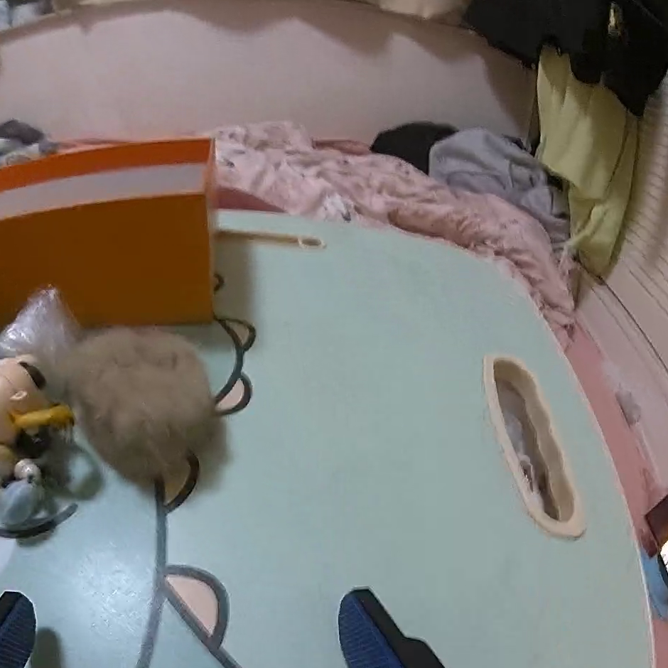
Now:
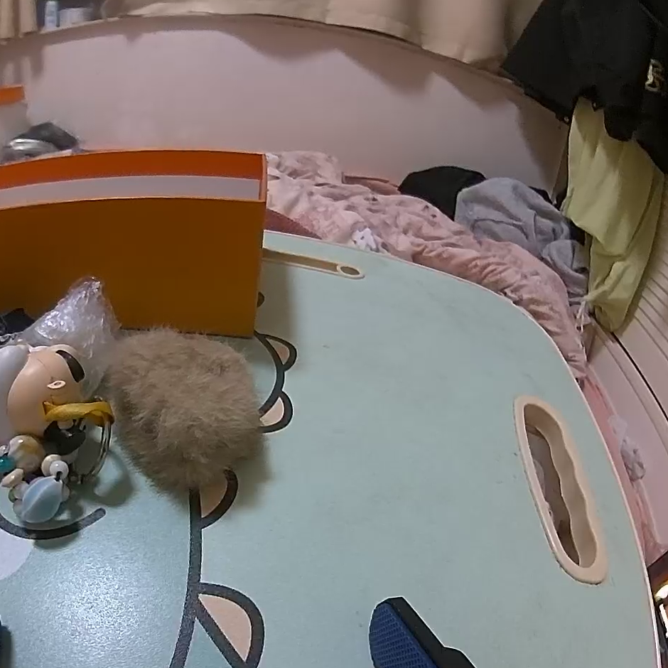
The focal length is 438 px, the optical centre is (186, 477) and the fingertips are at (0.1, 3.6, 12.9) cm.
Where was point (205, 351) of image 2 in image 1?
[156, 346]
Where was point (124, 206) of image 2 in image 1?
[73, 214]
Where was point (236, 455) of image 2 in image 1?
[191, 444]
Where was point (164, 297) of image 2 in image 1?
[121, 294]
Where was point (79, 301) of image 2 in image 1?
[37, 311]
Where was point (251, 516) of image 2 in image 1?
[213, 498]
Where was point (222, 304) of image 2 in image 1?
[177, 294]
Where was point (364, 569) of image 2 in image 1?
[327, 542]
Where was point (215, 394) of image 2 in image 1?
[165, 388]
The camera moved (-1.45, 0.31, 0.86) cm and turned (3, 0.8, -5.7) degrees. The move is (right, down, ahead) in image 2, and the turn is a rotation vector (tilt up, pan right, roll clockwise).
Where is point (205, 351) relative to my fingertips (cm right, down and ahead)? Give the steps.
Same point in image 1: (156, 346)
Lens distortion: small
With the camera's turn undone = (156, 346) rotated by (-3, -0.8, 5.7) degrees = (162, 368)
Shift in x = 162 - 205 = -43 px
Pixels from centre = 162 - 186 = -24 px
Depth = (focal length * move right - pixels from centre * move ahead) / shift = (438 * (-1.45) - (-24) * 0.86) / (-43) = (-635.1 - (-20.64)) / (-43) = -614.46 / (-43) = 14.3 cm
Right of the camera = (x - centre x) * depth / focal length = (205 - 186) * 14.3 / 438 = 0.6 cm
Down from the camera = (y - centre y) * depth / focal length = (351 - 477) * 14.3 / 438 = -4.1 cm
From the fingertips = (right, down, depth) - fingertips = (0.6, -4.1, 14.3) - (0.1, 3.6, 12.9) = (0.5, -7.7, 1.4) cm
Is that point where the fingertips would close? no
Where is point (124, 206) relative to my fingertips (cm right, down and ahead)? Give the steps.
Same point in image 1: (73, 214)
Lens distortion: too large to triangulate
Depth by eye ≈ 14.8 cm
Right of the camera ≈ -2.4 cm
Down from the camera ≈ -10.7 cm
From the fingertips = (right, down, depth) - fingertips = (-2.4, -10.7, 14.8) - (0.1, 3.6, 12.9) = (-2.5, -14.3, 1.9) cm
Is that point where the fingertips would close? no
